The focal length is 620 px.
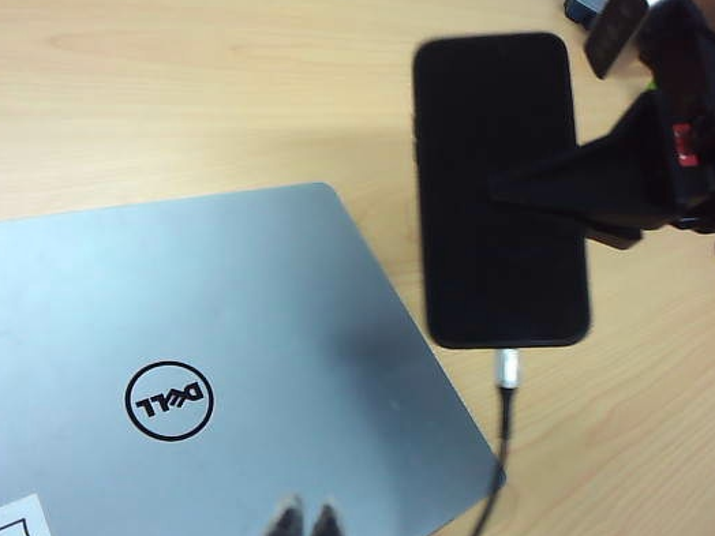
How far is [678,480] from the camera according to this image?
1.466 feet

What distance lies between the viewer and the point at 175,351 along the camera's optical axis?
307mm

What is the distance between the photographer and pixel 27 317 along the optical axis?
0.933 ft

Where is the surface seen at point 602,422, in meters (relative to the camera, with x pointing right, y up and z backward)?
(0.177, -0.112, -0.445)

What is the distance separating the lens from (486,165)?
29.6cm

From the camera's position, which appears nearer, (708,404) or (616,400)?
(616,400)

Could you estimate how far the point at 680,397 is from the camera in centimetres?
50.4

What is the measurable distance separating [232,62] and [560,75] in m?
0.282

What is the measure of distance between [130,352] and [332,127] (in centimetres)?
27.1

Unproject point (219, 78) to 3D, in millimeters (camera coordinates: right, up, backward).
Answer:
(-104, 143, -474)

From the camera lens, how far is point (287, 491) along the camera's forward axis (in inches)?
11.50

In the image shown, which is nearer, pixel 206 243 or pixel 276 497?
pixel 276 497

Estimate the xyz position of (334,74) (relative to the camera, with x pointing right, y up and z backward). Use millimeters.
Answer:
(-20, 170, -547)

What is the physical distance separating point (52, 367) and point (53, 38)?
0.253m

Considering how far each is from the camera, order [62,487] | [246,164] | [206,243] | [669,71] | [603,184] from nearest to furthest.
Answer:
[62,487] → [603,184] → [669,71] → [206,243] → [246,164]

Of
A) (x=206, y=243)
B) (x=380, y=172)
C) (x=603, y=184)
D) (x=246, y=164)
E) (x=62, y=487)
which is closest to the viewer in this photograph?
(x=62, y=487)

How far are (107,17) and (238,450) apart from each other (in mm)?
338

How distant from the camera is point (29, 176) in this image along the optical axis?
1.153 ft

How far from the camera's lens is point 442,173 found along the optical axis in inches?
11.71

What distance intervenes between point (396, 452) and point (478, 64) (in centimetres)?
20.3

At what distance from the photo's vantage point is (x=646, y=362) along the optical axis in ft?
1.676

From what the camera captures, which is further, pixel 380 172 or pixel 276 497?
pixel 380 172

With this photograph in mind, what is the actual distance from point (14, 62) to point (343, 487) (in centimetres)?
32.7
